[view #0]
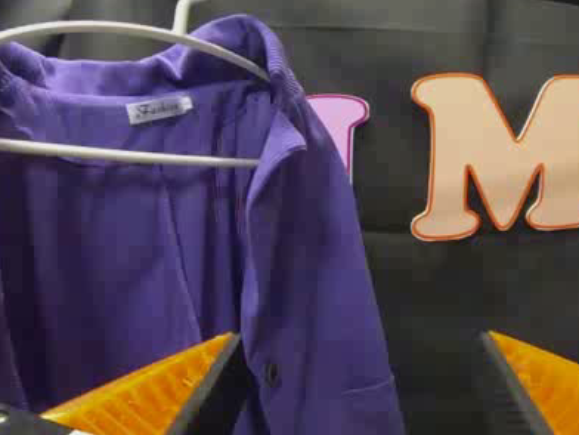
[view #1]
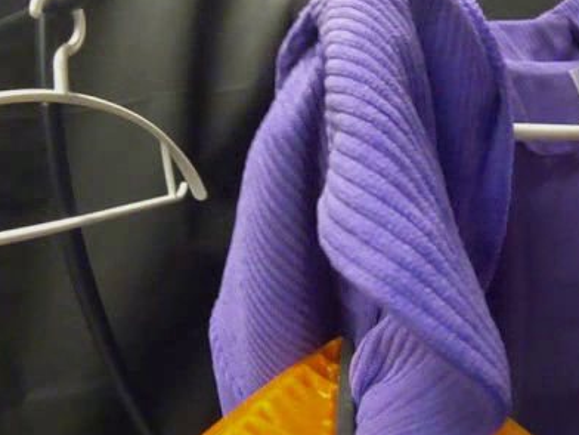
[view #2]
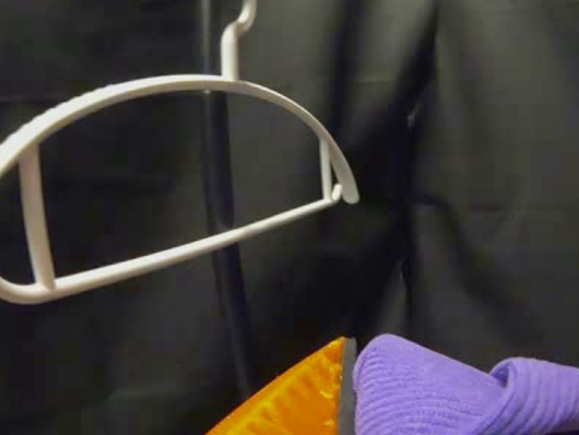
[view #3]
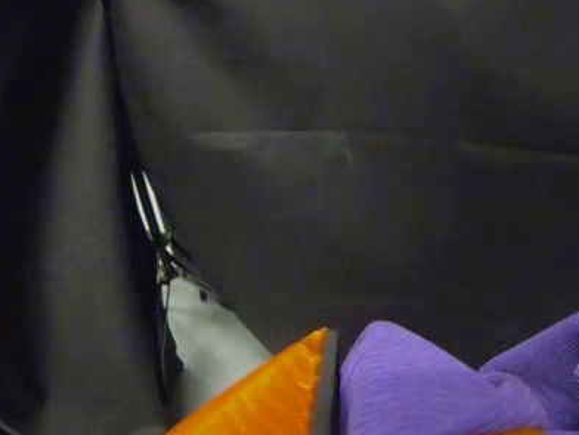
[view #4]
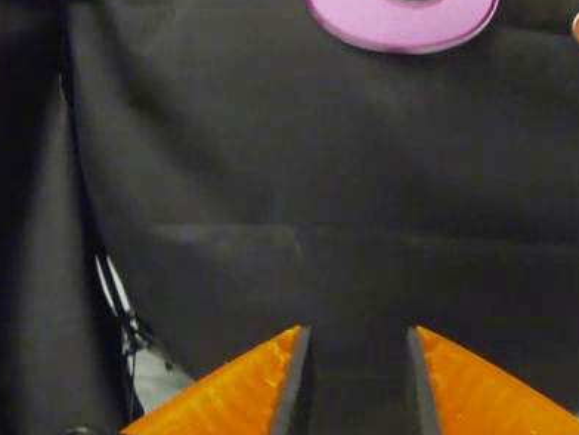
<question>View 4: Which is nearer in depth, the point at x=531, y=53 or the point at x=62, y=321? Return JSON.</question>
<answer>{"value": "point at x=531, y=53"}</answer>
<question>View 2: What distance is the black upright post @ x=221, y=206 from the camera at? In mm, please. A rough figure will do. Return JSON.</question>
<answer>{"value_mm": 274}</answer>
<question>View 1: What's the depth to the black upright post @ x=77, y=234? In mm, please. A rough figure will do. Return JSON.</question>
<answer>{"value_mm": 318}</answer>
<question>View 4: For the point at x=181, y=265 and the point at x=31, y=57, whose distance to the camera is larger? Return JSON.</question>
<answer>{"value": "point at x=181, y=265"}</answer>
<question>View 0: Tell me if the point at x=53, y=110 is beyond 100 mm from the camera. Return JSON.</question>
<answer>{"value": true}</answer>
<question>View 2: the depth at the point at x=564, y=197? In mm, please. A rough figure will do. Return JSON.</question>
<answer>{"value_mm": 574}</answer>
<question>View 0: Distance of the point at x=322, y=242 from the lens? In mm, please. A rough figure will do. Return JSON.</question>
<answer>{"value_mm": 434}</answer>
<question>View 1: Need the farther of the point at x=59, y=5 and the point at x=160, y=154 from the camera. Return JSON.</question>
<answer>{"value": "point at x=160, y=154"}</answer>
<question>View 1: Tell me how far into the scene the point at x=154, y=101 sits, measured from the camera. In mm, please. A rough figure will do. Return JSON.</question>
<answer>{"value_mm": 589}</answer>
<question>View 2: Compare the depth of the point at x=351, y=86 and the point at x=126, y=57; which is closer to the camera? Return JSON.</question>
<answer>{"value": "point at x=126, y=57"}</answer>
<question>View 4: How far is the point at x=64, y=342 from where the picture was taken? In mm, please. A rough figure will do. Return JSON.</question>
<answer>{"value_mm": 632}</answer>
